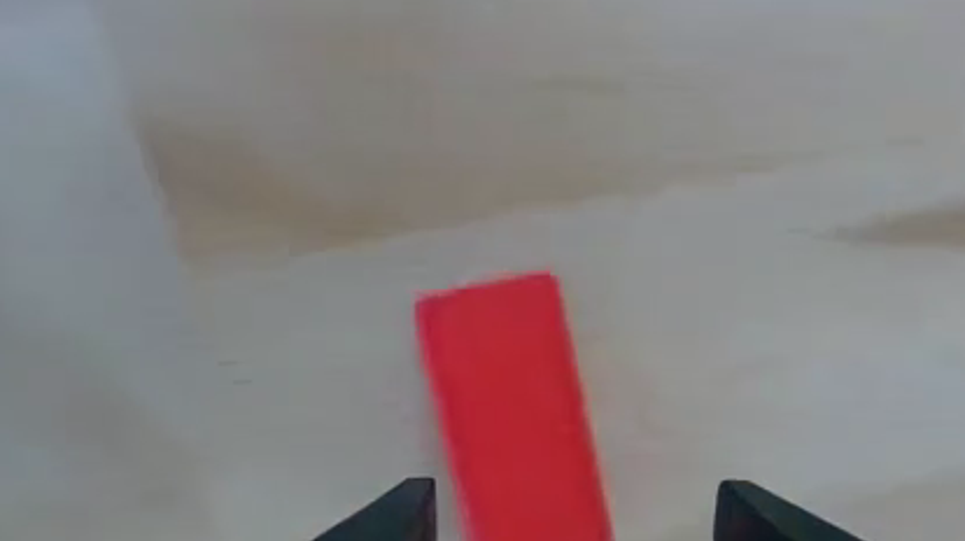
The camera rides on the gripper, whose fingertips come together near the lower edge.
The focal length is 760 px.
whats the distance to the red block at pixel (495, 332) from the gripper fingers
Roughly 49 millimetres.
